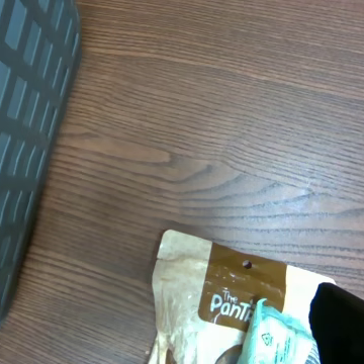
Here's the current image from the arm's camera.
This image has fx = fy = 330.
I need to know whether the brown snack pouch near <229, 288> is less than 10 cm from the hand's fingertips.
no
